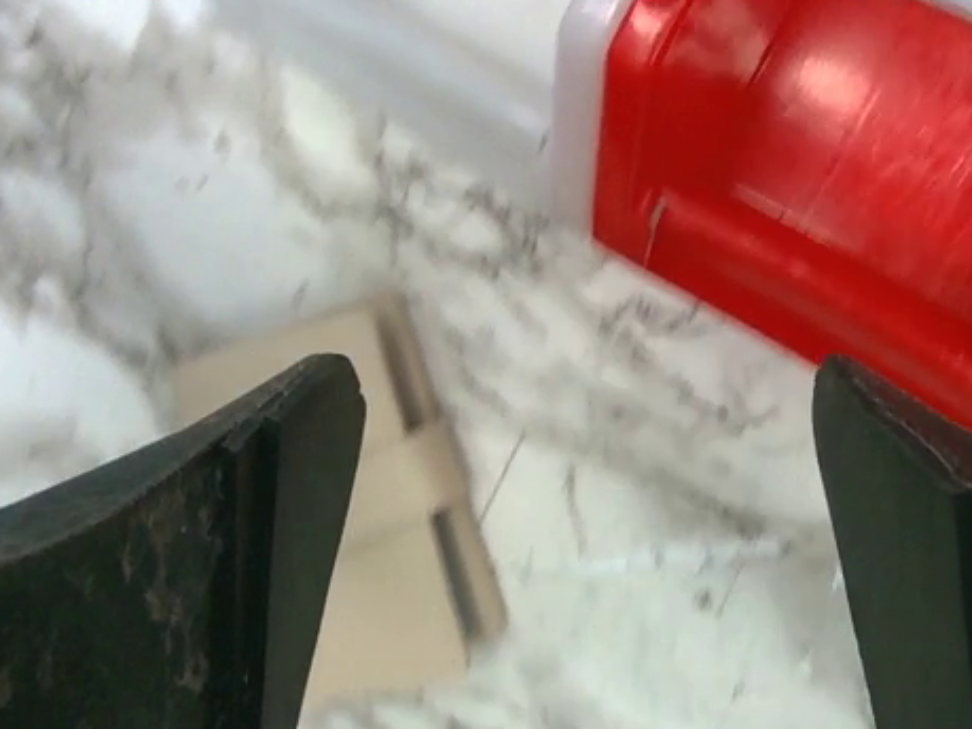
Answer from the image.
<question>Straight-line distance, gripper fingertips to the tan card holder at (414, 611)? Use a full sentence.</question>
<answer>Distance from the claw tips to the tan card holder at (414, 611) is estimated at 13.4 cm.</answer>
